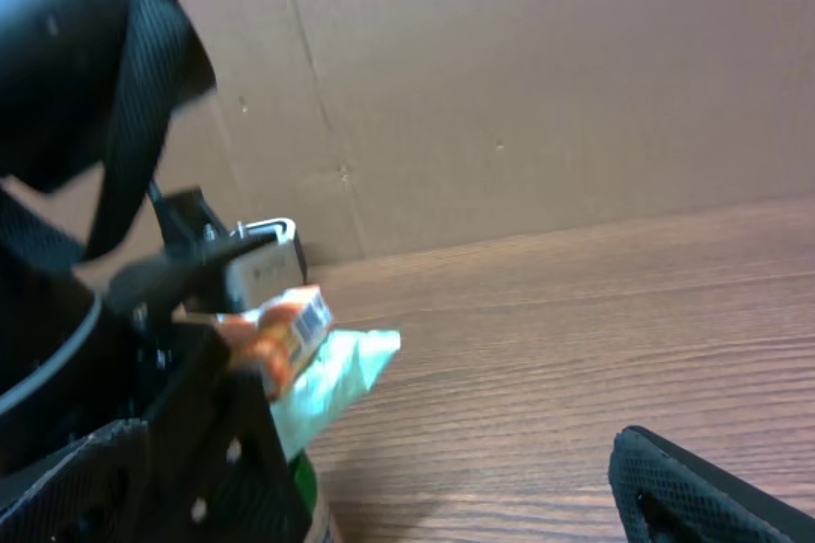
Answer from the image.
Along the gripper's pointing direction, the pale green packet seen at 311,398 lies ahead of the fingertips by 91 mm.
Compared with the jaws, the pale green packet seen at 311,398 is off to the left.
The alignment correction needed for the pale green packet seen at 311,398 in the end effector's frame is 28 mm left and 62 mm down.
